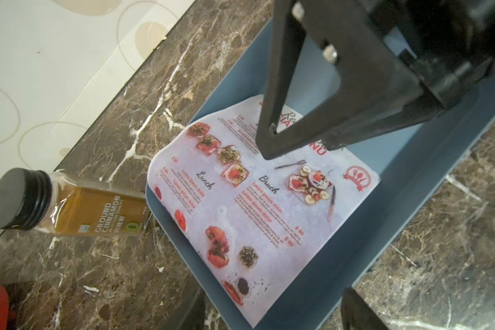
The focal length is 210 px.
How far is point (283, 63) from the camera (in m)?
0.09
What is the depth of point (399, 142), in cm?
17.2
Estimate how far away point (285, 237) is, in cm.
13.9
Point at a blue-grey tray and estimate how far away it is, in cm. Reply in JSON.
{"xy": [426, 191], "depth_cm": 13.1}
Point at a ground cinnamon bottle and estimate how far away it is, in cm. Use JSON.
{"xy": [70, 206], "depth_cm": 16.4}
